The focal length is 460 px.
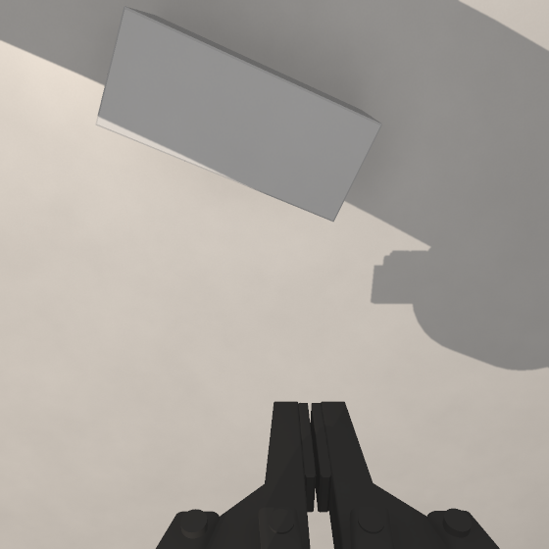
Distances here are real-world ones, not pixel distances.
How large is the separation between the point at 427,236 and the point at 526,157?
2.53 inches

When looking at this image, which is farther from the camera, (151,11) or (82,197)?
(82,197)

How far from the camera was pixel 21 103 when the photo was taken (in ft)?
0.761

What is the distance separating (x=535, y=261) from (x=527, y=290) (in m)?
0.020

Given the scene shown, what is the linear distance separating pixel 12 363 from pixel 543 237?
0.337 metres

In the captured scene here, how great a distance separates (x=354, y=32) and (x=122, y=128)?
0.388ft

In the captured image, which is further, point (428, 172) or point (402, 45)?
point (428, 172)

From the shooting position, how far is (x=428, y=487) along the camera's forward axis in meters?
0.354

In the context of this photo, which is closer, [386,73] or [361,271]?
[386,73]

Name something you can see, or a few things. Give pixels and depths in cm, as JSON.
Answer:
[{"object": "block", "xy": [232, 115], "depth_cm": 18.5}]

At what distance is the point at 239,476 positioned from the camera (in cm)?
34.8

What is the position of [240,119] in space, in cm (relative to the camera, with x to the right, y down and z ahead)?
(-1.4, -6.3, 18.6)

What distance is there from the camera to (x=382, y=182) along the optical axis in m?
0.250

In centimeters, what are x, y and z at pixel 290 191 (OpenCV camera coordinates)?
(0.7, -3.6, 19.9)

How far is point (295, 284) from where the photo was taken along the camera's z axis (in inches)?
10.91

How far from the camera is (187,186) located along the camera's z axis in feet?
0.823

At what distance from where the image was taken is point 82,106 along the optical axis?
0.233 metres

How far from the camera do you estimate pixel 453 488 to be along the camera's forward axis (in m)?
0.355
